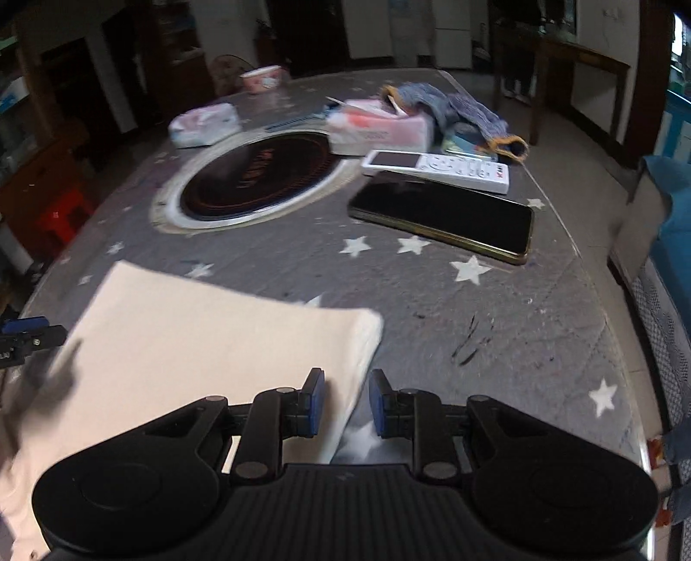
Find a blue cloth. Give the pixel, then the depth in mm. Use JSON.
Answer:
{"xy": [457, 109], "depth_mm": 325}

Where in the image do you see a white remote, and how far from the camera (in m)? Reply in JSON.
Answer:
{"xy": [436, 170], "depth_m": 0.294}

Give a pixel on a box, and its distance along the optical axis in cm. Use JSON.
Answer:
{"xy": [380, 127], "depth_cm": 31.7}

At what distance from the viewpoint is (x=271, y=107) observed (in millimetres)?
592

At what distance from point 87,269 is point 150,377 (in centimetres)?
24.8

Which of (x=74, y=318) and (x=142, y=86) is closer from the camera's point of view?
(x=74, y=318)

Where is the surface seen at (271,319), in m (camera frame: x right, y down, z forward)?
(-0.050, 0.014, 0.214)

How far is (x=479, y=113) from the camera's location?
310 millimetres

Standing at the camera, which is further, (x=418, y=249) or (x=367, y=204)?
(x=367, y=204)

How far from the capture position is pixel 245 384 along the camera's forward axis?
18.5cm

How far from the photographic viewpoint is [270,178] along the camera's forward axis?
0.369 m

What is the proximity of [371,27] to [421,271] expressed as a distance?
4712 millimetres

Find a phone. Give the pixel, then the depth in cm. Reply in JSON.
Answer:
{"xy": [445, 215], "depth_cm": 25.3}

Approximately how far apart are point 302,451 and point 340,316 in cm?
8.8

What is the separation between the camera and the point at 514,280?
0.213 meters

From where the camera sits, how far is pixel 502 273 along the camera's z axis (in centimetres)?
21.9

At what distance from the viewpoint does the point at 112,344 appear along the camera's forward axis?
22.0 cm

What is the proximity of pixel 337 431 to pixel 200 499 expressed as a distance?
0.422 ft

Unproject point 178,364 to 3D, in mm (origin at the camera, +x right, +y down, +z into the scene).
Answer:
(-118, 46, 201)

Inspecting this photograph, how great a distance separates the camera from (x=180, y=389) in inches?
7.42

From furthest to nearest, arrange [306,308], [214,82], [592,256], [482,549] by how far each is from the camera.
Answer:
[214,82], [592,256], [306,308], [482,549]
